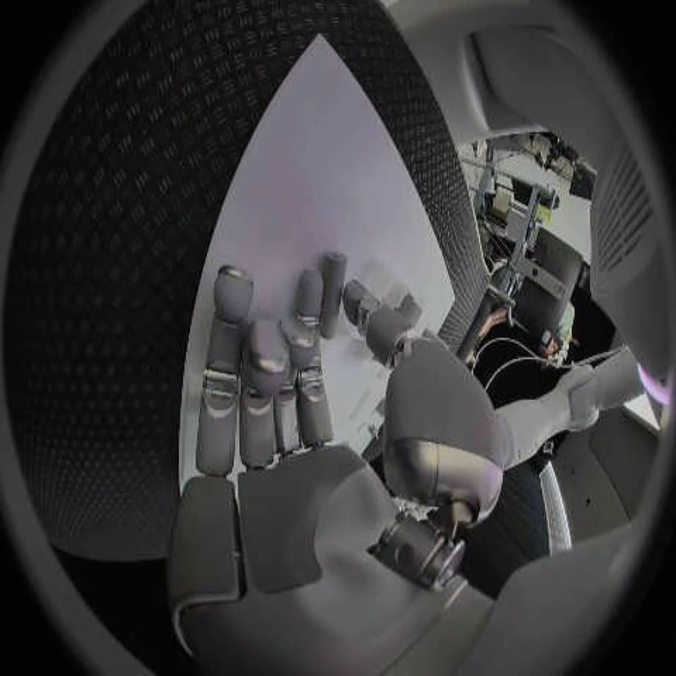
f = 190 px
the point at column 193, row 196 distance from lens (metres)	0.066
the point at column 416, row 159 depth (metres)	0.129
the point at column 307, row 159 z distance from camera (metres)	0.086
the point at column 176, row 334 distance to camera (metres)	0.087
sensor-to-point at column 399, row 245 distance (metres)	0.162
